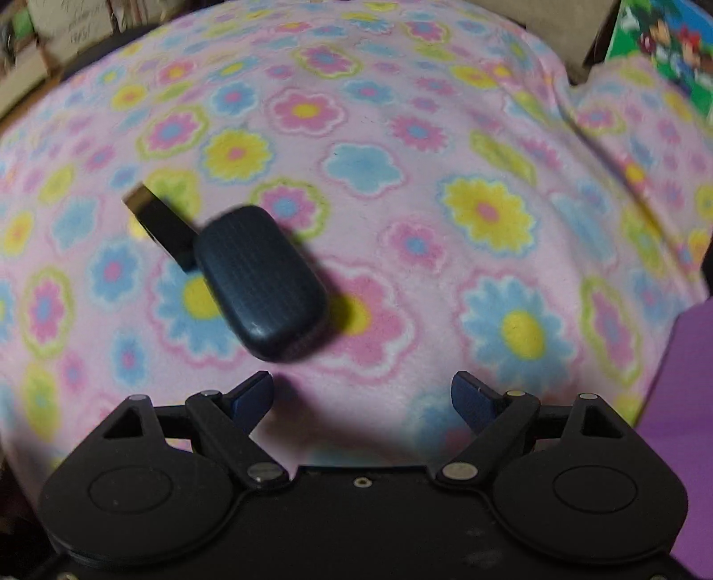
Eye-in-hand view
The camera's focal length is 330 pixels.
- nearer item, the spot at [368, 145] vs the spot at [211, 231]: the spot at [211, 231]
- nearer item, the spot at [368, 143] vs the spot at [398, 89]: the spot at [368, 143]
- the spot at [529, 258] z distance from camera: 19.0 cm
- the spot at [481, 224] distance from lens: 20.0 cm
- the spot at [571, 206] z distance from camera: 21.7 cm
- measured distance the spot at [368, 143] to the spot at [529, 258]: 14.0 cm
